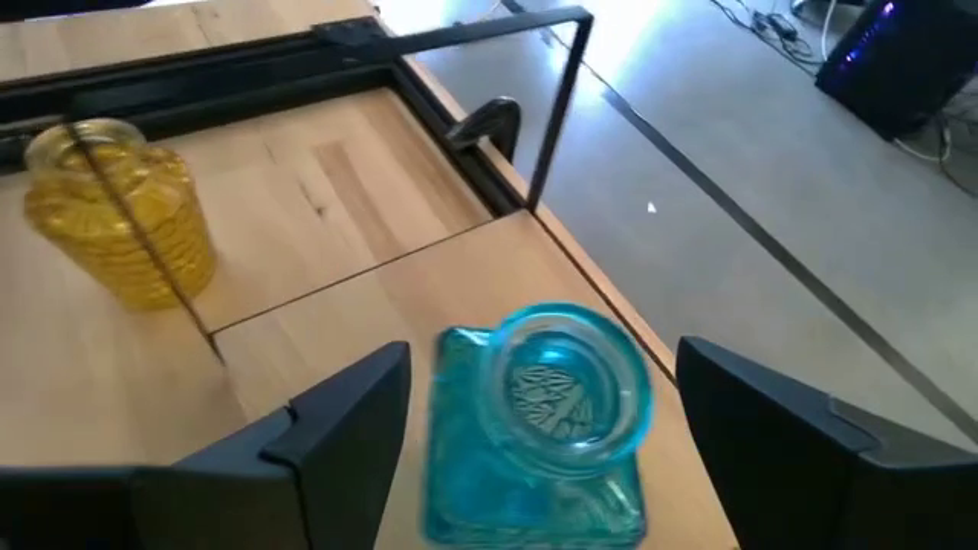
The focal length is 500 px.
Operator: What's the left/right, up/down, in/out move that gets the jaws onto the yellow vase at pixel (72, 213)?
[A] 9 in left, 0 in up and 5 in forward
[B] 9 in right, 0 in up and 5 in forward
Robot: A
